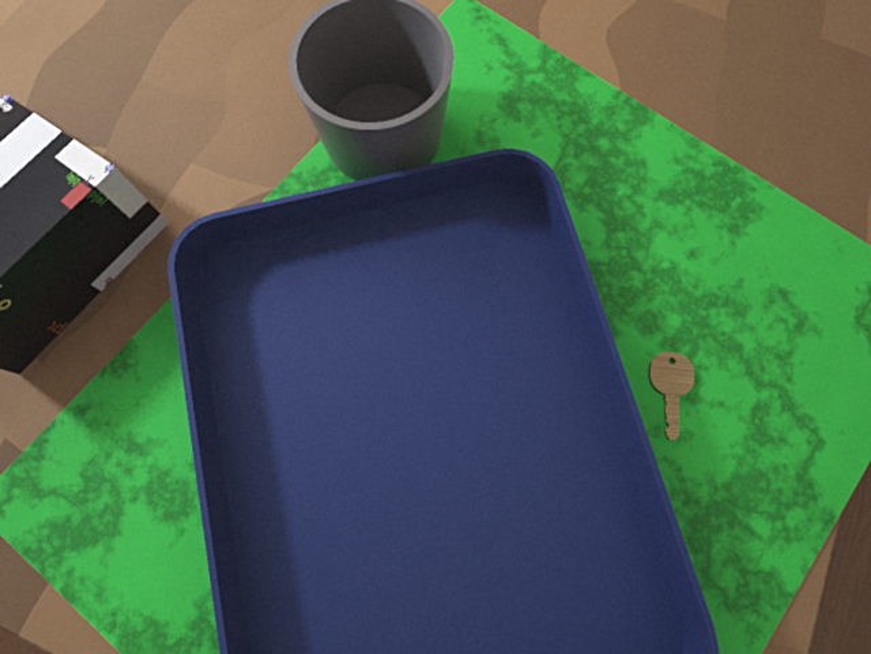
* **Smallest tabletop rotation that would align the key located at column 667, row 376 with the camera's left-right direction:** 84°
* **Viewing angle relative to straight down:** 16°
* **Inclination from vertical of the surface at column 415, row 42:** 5°
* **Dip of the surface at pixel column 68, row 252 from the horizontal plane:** 90°
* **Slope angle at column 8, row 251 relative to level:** 23°
